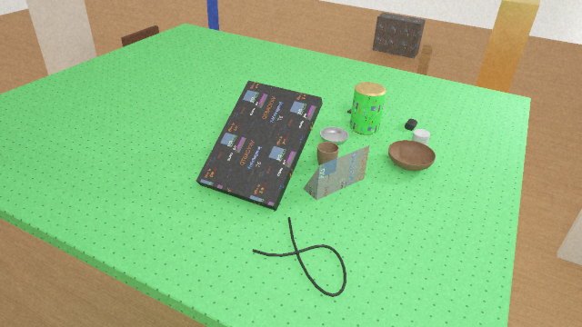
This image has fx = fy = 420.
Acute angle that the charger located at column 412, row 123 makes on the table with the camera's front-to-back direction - 28 degrees
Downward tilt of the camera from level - 35 degrees
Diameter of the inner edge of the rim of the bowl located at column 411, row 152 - 0.097 meters
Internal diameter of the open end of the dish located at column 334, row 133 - 0.064 meters
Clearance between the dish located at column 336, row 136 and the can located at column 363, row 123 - 0.030 meters
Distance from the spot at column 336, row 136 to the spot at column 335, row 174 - 0.216 meters
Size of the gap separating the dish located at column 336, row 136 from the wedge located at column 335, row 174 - 0.088 meters
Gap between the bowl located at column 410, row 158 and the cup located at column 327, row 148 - 0.110 meters
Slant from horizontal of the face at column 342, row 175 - 90 degrees
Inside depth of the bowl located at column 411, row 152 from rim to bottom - 0.029 meters
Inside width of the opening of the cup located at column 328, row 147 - 0.043 meters
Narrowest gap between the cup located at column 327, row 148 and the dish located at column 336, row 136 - 0.050 meters
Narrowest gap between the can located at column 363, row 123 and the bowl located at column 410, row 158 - 0.086 meters
